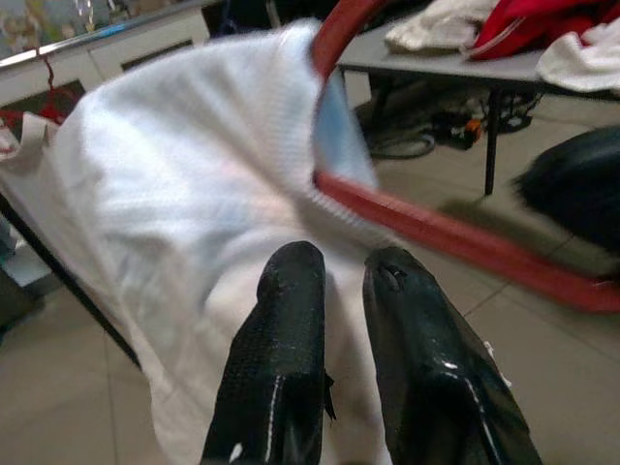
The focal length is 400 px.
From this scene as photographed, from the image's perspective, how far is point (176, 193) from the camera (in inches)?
4.92

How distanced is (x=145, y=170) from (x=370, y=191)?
3.11 inches

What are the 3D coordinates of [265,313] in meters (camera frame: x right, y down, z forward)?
(-0.008, 0.014, 0.068)

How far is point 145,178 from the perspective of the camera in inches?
5.09

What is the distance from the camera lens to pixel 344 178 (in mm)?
98

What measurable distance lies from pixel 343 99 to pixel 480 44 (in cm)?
63.4

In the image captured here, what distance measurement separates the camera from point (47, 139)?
69.8 cm

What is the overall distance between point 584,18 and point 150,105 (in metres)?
0.65

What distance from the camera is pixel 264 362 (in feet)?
0.19

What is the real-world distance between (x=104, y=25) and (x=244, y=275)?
1282 millimetres

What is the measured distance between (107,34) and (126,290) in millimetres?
1206

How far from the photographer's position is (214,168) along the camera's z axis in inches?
4.81

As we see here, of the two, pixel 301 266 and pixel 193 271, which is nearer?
pixel 301 266

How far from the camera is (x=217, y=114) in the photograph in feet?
0.38

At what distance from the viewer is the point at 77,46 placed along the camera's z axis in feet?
3.49

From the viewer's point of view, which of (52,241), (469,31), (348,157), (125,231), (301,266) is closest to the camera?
(301,266)

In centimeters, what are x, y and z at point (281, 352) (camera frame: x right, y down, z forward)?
(-0.5, 1.8, 6.0)

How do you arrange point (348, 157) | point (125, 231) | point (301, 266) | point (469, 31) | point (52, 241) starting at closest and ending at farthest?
point (301, 266), point (348, 157), point (125, 231), point (469, 31), point (52, 241)

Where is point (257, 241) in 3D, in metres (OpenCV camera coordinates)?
(-0.016, 0.003, 0.115)

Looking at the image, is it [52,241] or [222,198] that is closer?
[222,198]

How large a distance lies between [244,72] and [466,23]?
0.70 meters

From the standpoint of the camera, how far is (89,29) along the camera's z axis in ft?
3.62

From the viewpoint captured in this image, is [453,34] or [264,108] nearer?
[264,108]
